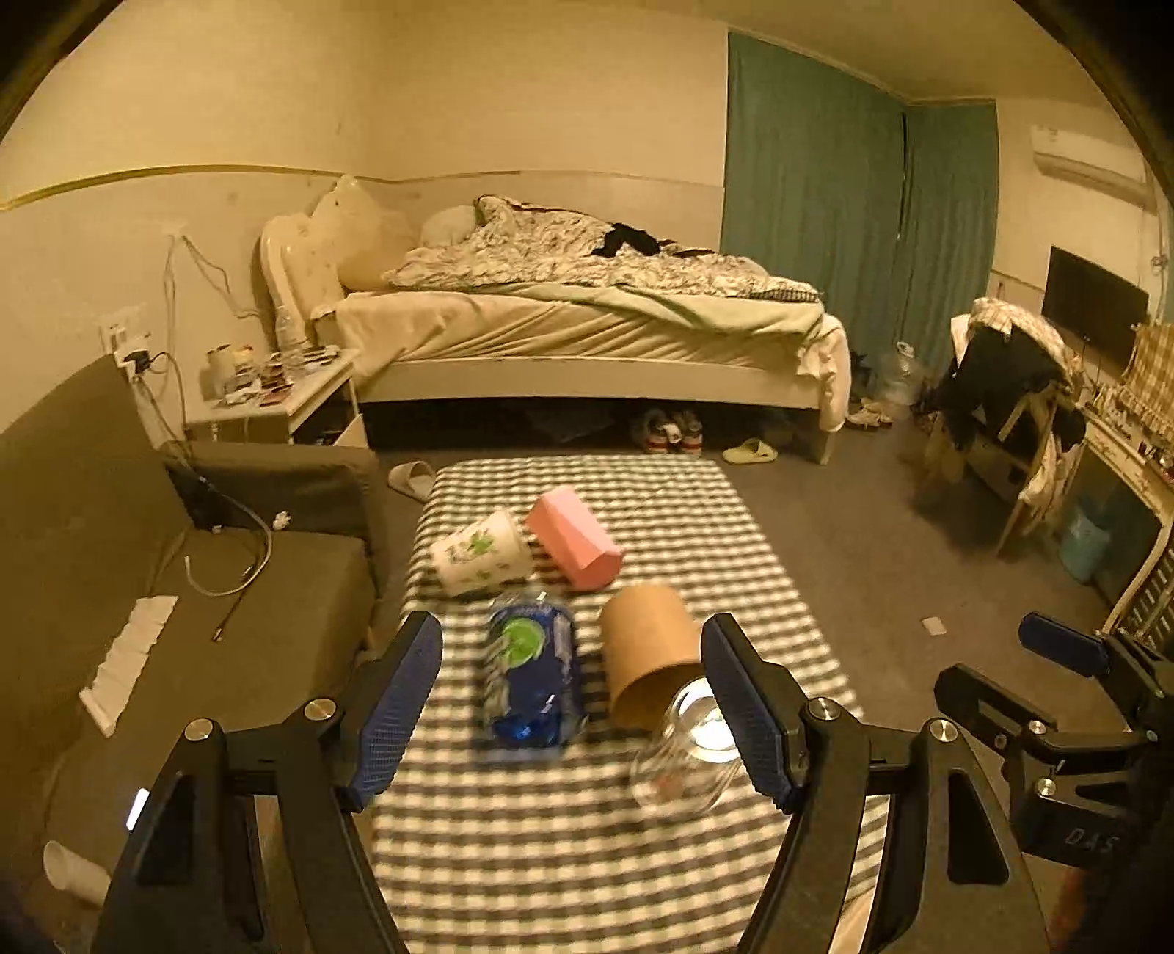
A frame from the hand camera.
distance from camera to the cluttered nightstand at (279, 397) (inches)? Estimated at 36.3in.
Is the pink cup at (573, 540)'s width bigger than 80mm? No.
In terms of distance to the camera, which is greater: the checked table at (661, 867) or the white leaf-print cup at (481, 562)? I'd go with the white leaf-print cup.
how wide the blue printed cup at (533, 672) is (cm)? It's about 6.6cm across.
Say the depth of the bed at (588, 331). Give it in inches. Somewhere near 53.3in.
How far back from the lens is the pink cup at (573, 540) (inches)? Maybe 16.1in.
